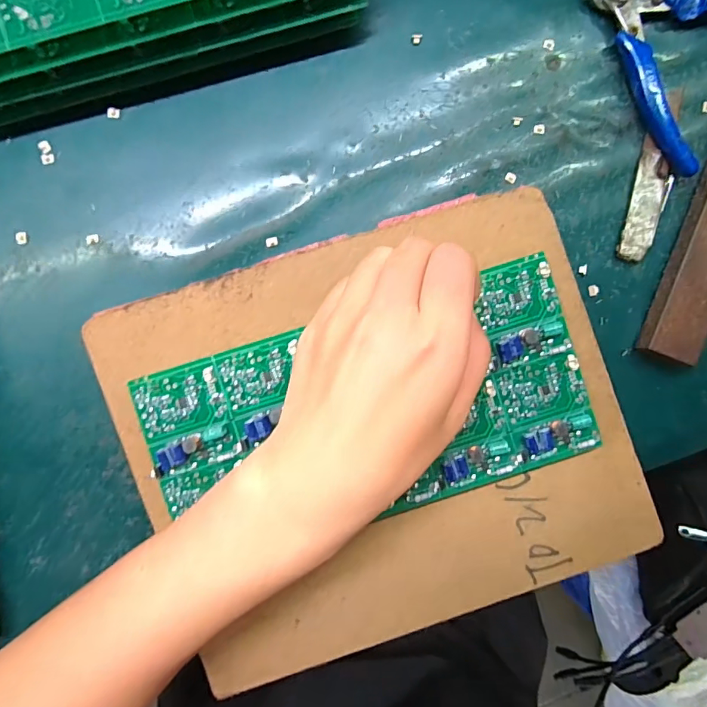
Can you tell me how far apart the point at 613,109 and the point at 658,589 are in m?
0.583

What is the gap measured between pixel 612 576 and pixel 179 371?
2.177 feet

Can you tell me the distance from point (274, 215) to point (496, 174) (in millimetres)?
130

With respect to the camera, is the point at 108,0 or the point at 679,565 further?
the point at 679,565

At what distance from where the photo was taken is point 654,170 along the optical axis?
0.827ft

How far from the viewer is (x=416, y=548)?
9.70 inches

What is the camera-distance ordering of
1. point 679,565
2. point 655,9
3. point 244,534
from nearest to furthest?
point 244,534
point 655,9
point 679,565

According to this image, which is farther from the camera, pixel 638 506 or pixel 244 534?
pixel 638 506

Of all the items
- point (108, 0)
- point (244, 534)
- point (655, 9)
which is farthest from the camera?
point (655, 9)

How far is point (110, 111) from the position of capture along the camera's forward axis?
0.262 meters

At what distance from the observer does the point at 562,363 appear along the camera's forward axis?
0.754ft

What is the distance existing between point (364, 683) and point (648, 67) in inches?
17.19

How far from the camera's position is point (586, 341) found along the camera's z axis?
24.0 cm

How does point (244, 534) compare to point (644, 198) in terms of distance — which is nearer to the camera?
point (244, 534)

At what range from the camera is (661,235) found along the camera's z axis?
25.6 cm

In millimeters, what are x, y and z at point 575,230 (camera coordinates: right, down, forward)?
(131, -72, 257)

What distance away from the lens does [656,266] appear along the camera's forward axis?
10.06 inches

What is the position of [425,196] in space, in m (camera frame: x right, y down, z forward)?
(0.042, -0.091, 0.260)

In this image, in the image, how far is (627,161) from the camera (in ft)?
0.833

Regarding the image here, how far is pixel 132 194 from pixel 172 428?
0.445 ft

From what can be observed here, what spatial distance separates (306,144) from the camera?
0.260 metres

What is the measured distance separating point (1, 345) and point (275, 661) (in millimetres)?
231

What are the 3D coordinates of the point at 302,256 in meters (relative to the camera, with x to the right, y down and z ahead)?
(-0.027, -0.052, 0.246)
